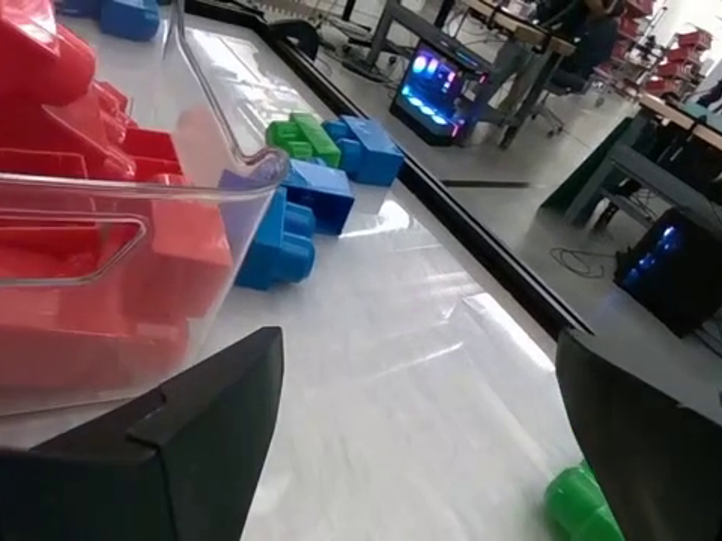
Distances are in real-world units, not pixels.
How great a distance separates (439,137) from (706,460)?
3391 millimetres

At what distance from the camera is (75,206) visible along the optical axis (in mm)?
119

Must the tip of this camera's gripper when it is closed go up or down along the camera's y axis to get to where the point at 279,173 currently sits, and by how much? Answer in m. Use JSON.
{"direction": "up", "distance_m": 0.049}

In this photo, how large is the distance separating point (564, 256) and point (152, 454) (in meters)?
2.84

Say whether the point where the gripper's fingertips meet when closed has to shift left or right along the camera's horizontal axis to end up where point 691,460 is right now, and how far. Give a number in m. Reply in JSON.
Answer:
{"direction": "right", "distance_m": 0.033}

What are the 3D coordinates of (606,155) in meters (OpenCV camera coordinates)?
(1.488, -0.697, 2.867)

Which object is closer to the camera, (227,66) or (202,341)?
(202,341)

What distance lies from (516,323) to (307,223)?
165 mm

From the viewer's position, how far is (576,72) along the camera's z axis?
12.126 feet

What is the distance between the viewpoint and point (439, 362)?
0.28 m

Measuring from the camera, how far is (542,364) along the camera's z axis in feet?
1.04

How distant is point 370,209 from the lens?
39.2 cm

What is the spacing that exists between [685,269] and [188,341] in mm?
2811

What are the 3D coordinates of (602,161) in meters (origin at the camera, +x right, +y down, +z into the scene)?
(1.489, -0.673, 2.924)

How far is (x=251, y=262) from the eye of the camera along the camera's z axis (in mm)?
261

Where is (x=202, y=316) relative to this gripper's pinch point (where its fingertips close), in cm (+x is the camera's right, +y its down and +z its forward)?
(-7.5, 0.0, 8.0)

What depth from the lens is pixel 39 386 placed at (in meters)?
0.17

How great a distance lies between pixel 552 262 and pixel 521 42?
1653 mm

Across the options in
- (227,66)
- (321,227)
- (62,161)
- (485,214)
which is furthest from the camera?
(485,214)

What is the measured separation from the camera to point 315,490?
197mm

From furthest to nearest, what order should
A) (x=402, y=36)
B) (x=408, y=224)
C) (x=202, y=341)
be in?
(x=402, y=36) > (x=408, y=224) > (x=202, y=341)

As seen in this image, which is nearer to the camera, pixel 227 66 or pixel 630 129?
pixel 227 66

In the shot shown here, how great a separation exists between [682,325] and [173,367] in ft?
9.54

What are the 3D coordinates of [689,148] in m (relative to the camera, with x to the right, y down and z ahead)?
(1.836, -0.685, 2.622)

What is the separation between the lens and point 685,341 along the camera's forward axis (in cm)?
240.7

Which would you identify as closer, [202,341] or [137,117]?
[202,341]

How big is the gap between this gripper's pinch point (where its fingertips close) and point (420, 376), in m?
0.17
